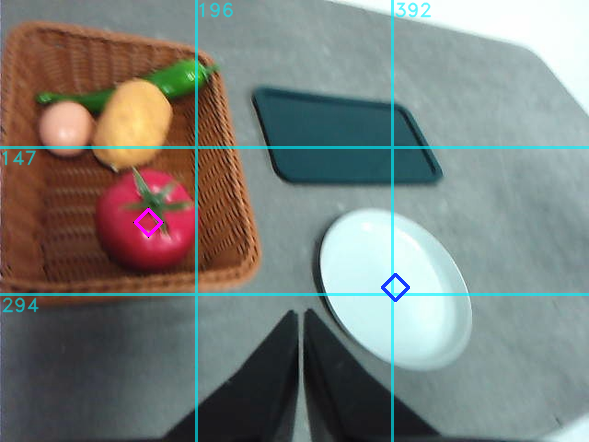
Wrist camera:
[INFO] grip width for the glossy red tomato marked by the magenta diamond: 0.077 m
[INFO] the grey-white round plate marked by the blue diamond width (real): 0.190 m
